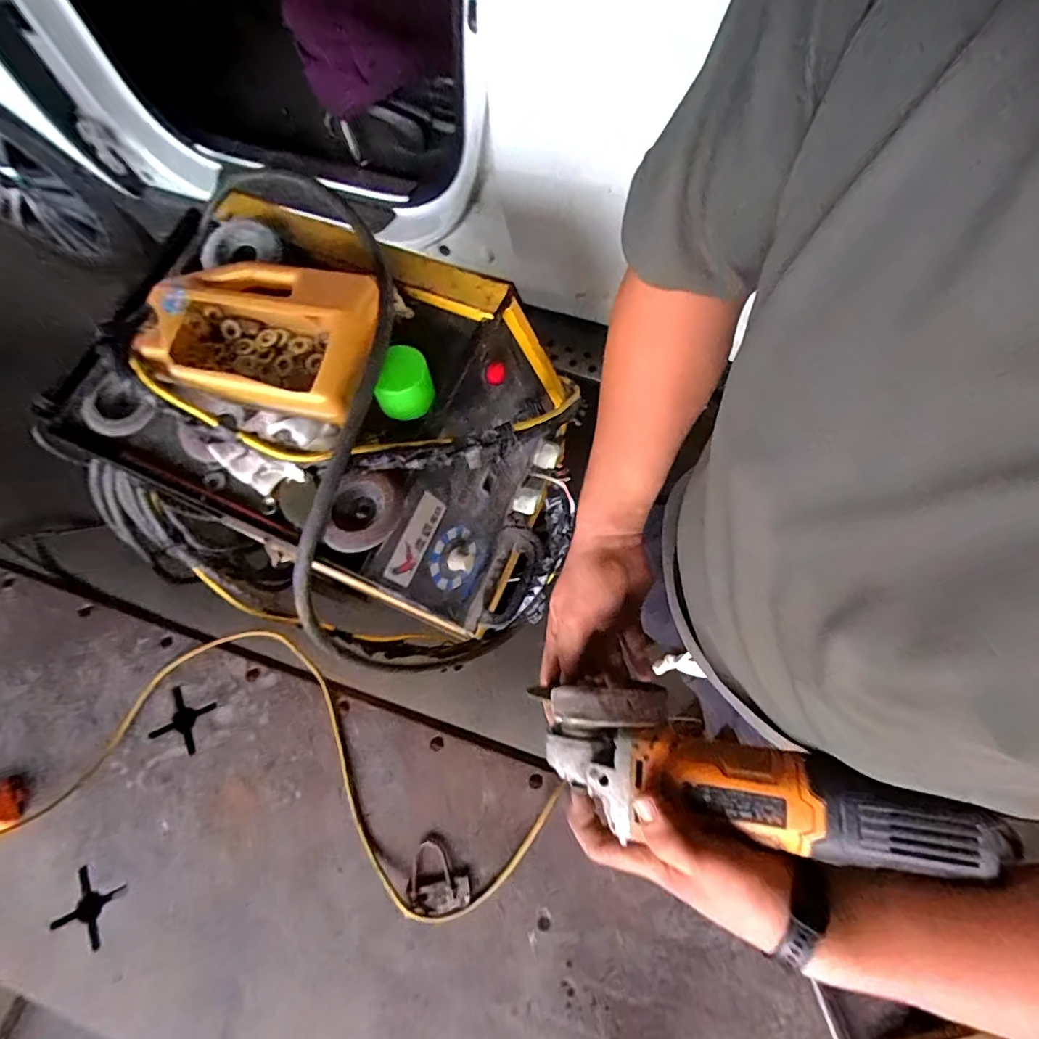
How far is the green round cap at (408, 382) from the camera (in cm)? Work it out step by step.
Edges: (404, 344), (404, 421)
Actual size: about 8.5 cm
Apparent size = 421 - 344 = 77 px
Focal length: about 510 px
Depth = focal length * actual size / apparent size = 510 * 8.5 / 77 = 56.3 cm
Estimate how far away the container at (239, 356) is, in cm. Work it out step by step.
Edges: (147, 302), (370, 351)
Actual size: about 24.9 cm
Apparent size = sqrt((370 - 147)^2 + (351 - 302)^2) = 228 px
Depth = focal length * actual size / apparent size = 510 * 24.9 / 228 = 55.7 cm
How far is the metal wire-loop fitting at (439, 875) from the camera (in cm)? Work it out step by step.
Edges: (435, 833), (435, 917)
Actual size: about 12.0 cm
Apparent size = 917 - 833 = 84 px
Depth = focal length * actual size / apparent size = 510 * 12.0 / 84 = 72.9 cm
